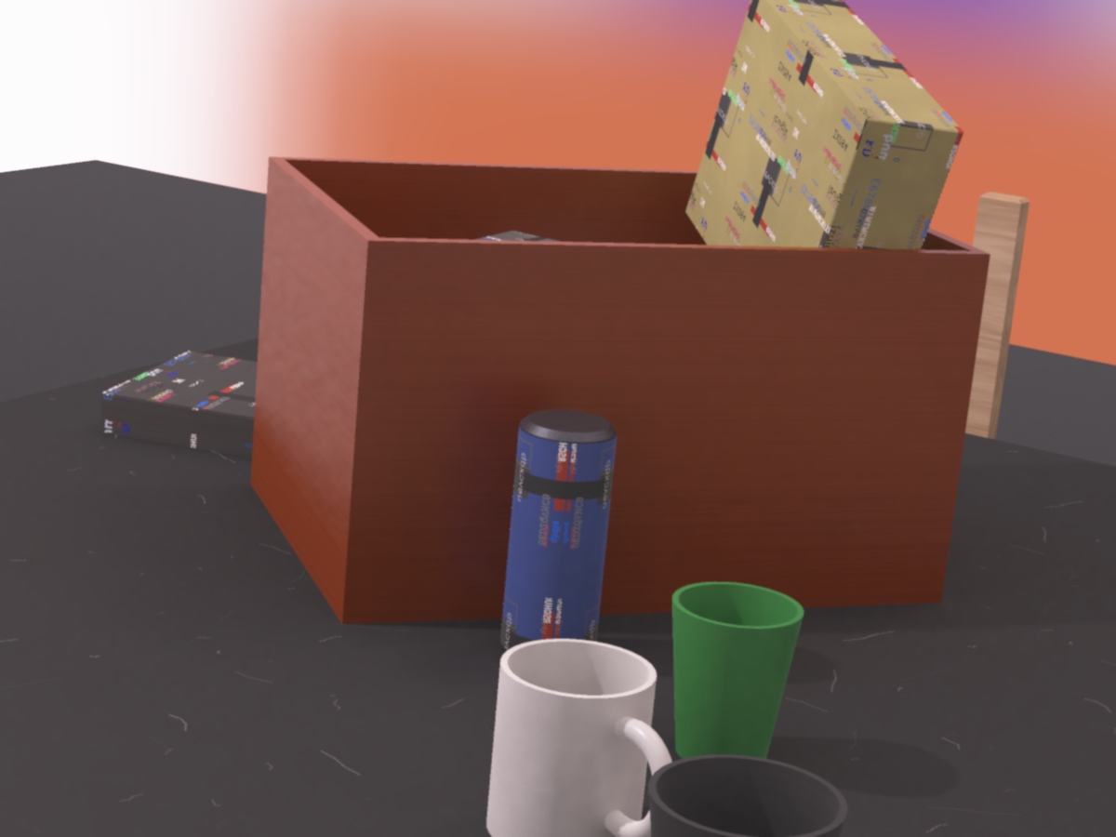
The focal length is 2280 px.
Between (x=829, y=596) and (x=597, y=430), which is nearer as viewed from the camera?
(x=597, y=430)

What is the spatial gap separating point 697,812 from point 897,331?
0.47 metres

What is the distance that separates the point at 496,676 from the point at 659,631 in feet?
0.42

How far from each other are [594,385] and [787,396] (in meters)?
0.12

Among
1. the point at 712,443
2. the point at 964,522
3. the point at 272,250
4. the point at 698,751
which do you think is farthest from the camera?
the point at 964,522

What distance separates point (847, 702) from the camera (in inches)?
48.63

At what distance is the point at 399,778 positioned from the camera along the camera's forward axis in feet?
3.58

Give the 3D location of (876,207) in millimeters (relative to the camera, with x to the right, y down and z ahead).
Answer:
(185, -122, 1320)

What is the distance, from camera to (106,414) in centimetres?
159.9

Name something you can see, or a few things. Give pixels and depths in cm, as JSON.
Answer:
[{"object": "mug", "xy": [573, 741], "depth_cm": 100.4}, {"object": "cup", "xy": [730, 666], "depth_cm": 111.0}]

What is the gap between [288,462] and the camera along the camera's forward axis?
1409 millimetres

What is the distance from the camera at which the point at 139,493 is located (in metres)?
1.48

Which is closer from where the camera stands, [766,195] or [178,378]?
[766,195]

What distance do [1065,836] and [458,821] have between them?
0.962ft

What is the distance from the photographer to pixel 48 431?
159.4cm

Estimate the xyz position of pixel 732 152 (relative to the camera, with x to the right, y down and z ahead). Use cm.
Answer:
(11.1, -17.0, 145.6)

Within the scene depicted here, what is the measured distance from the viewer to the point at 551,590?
1.23 metres

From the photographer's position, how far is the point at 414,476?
127.1cm
